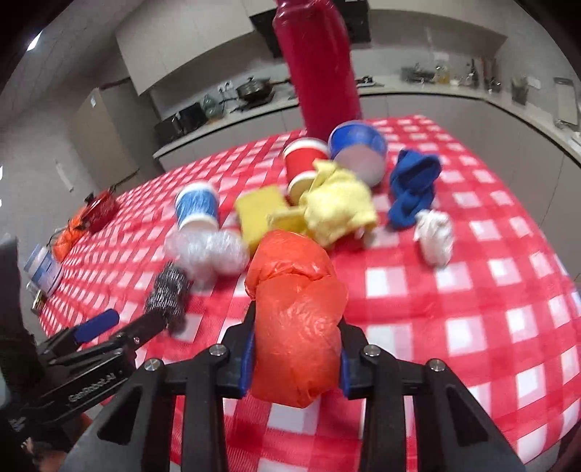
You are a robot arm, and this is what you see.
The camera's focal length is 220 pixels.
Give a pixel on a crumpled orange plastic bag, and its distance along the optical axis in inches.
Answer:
(298, 327), 3.4 inches
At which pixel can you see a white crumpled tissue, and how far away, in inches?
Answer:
(434, 236), 6.2 inches
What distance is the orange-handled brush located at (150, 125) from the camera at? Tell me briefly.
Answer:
I can't answer that: there isn't an orange-handled brush in the photo.
